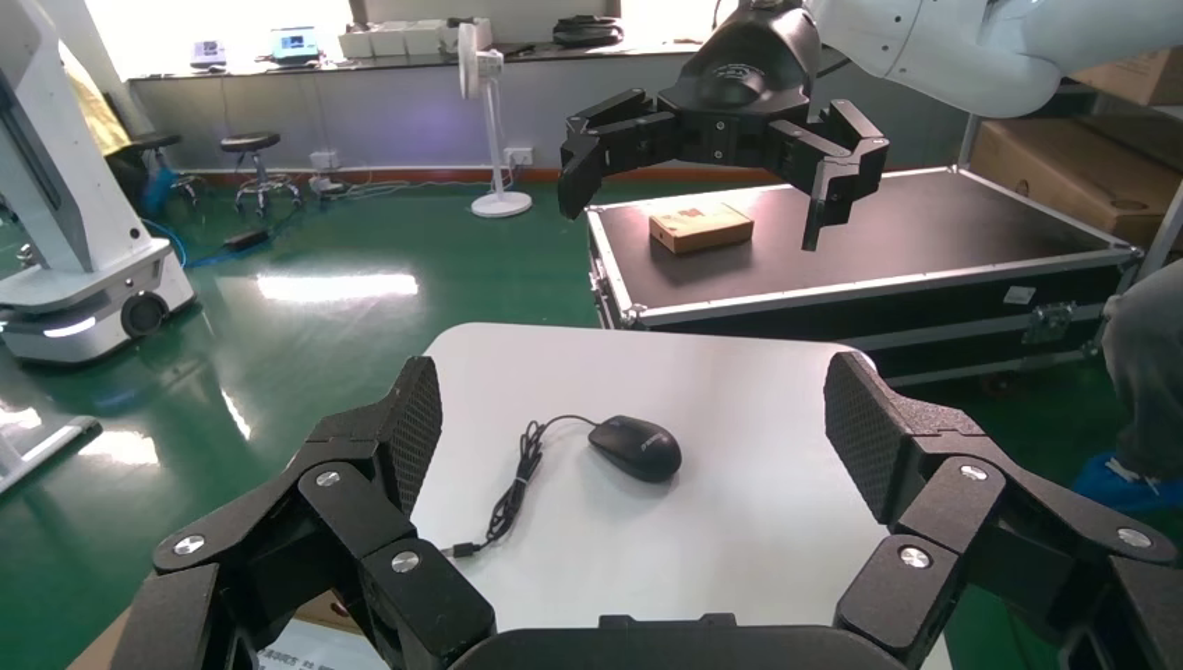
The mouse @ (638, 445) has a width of 5.7 cm.
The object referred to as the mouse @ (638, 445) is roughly 9.2 cm long.
